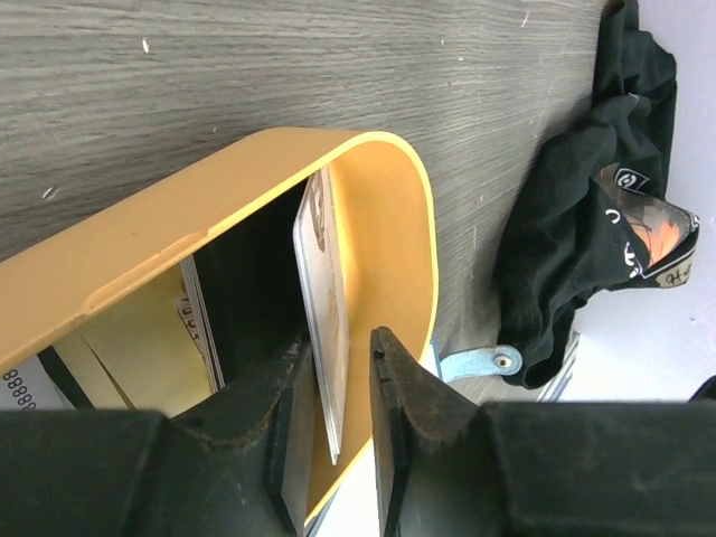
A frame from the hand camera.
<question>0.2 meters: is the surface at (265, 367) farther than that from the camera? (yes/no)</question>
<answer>No.</answer>
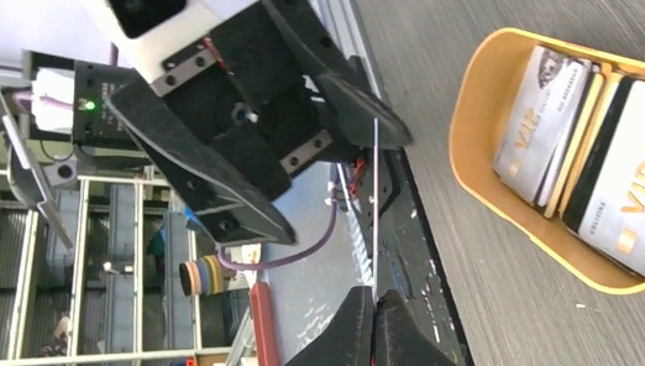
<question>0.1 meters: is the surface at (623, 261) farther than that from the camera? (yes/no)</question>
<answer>Yes.</answer>
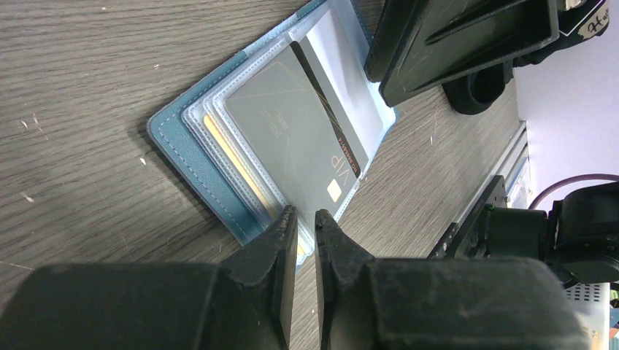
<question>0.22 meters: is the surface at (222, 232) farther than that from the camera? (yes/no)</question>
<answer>No.</answer>
